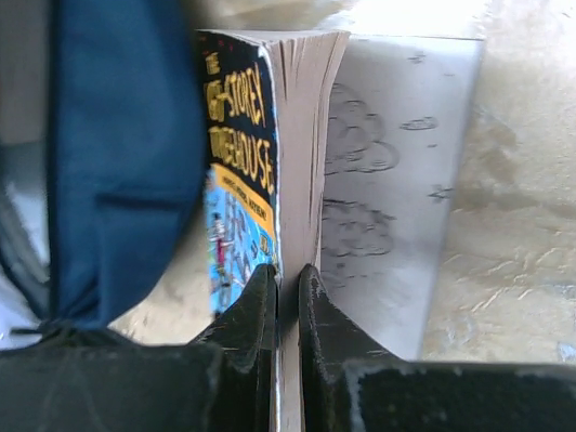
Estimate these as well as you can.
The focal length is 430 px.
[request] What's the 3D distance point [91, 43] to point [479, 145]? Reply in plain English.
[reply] distance from point [91, 43] to point [479, 145] is roughly 174 millimetres
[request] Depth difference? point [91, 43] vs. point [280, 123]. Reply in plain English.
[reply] Along the optical axis, point [91, 43] is offset behind point [280, 123] by 71 millimetres.
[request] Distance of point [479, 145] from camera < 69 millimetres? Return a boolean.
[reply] false
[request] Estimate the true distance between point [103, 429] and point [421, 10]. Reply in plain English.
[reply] The vector from point [103, 429] to point [421, 10] has a length of 175 millimetres.
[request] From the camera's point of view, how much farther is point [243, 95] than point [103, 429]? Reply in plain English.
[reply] Along the depth axis, point [243, 95] lies beyond point [103, 429] by 121 millimetres.
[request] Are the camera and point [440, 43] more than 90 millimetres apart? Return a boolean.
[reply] true
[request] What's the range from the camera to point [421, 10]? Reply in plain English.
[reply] The camera sees point [421, 10] at a depth of 163 millimetres.
